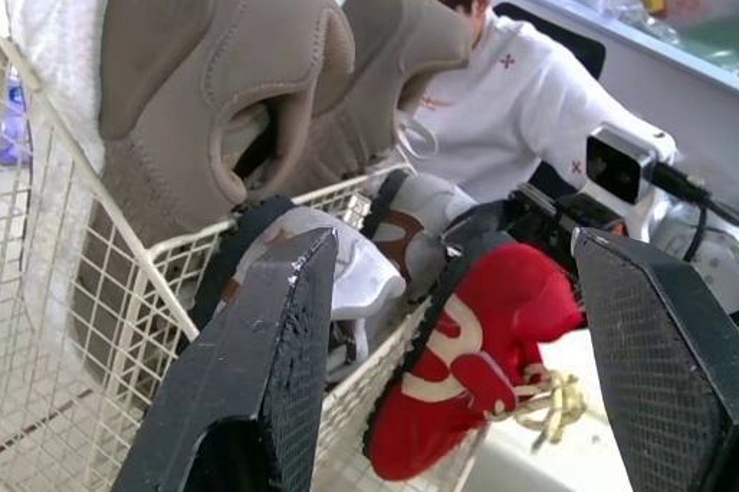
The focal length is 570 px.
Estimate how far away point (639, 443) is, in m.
0.08
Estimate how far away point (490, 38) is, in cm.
100.4
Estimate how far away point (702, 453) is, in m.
0.06
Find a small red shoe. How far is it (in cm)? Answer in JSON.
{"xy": [502, 302], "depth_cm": 27.5}
